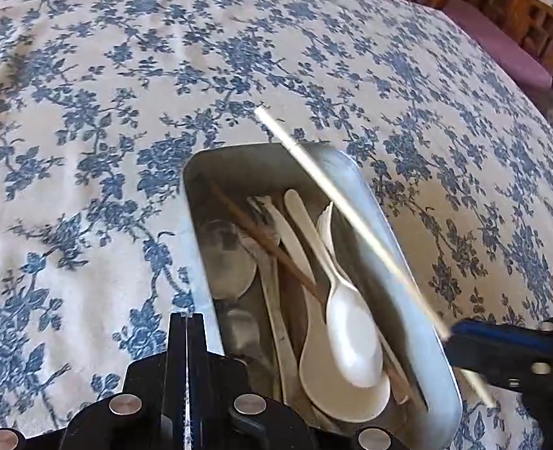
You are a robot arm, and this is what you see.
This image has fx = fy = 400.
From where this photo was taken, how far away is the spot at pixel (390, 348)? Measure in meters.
0.251 meters.

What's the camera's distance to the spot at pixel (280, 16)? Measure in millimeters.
511 millimeters.

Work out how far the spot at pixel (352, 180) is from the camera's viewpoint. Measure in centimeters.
27.4 centimeters.

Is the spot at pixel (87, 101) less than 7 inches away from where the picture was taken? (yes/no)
No.

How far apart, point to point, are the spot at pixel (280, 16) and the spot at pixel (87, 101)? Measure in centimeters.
32.0 centimeters.

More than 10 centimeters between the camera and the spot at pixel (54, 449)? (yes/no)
No.

